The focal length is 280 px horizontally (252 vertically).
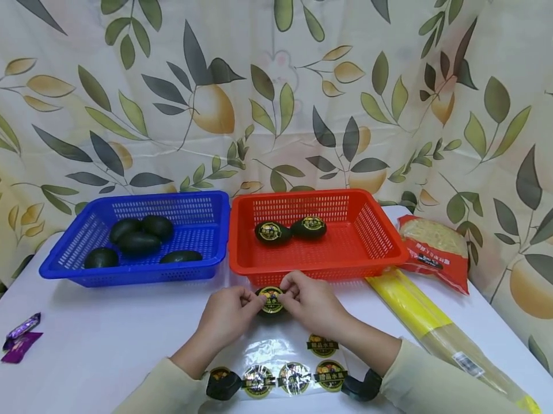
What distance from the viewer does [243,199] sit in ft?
2.226

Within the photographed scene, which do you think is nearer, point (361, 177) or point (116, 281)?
point (116, 281)

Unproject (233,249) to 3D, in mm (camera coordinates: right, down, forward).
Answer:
(-85, 93, 546)

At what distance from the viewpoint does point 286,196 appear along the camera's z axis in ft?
2.353

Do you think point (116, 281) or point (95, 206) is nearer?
point (116, 281)

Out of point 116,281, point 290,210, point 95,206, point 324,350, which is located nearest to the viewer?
point 324,350

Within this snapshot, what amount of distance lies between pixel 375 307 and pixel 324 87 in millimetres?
523

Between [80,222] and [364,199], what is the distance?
67.5 centimetres

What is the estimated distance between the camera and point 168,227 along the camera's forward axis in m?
0.694

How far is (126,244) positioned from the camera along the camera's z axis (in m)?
0.644

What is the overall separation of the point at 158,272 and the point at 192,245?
16.5 centimetres

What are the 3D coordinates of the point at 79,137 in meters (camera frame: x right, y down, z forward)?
(-0.420, -0.165, 0.583)

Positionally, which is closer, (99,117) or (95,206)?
(99,117)

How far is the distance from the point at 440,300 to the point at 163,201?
0.689m

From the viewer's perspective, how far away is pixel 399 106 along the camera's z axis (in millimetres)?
626

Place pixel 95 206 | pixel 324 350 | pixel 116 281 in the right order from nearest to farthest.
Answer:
1. pixel 324 350
2. pixel 116 281
3. pixel 95 206

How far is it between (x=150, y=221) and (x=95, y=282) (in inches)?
7.71

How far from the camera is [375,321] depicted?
23.45 inches

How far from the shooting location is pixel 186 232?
73.8 cm

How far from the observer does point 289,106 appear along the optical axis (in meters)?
0.592

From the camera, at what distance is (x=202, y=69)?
524 mm

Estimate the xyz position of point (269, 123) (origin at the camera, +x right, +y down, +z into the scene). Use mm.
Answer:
(-16, -207, 617)

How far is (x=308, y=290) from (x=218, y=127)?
41.6cm
